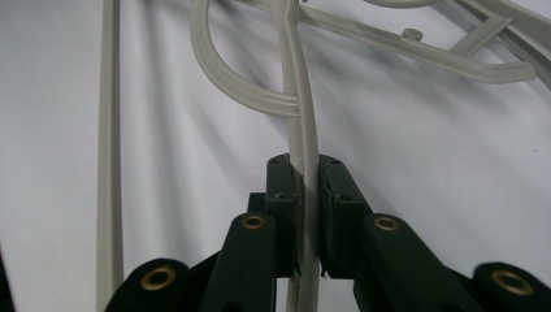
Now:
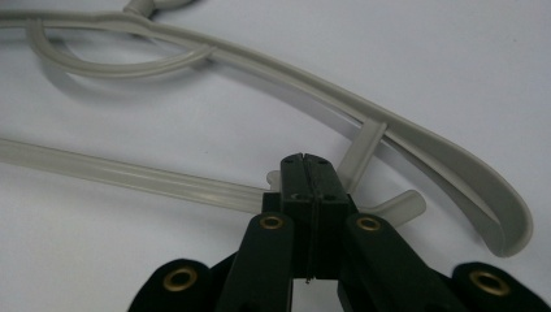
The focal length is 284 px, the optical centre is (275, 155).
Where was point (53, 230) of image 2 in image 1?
[224, 55]
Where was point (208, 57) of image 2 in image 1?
out of view
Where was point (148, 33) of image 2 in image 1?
out of view
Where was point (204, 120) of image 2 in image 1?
[344, 0]
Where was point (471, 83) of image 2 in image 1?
out of view
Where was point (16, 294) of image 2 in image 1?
[200, 87]
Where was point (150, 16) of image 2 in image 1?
out of view
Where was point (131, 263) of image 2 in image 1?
[278, 84]
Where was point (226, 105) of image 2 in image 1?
out of view
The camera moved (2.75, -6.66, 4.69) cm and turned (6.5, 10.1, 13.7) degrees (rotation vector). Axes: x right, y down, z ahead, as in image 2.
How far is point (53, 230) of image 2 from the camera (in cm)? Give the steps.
Match in image 1: (224, 55)
Lens distortion: small
With the camera's turn undone = (224, 55) rotated by (-6.5, -10.1, -13.7) degrees = (153, 106)
Disparity in y = 106 - 230 = -124 px
Pixels from centre = 106 - 155 = -49 px
Depth = (focal length * move down - pixels from centre * move ahead) / disparity = (284 * (-6.66) - (-49) * 4.69) / (-124) = (-1891.44 - (-229.81)) / (-124) = -1661.63 / (-124) = 13.4 cm
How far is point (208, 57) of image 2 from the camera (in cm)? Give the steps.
Match in image 1: out of view, so can't triangulate
Estimated depth: about 16.7 cm
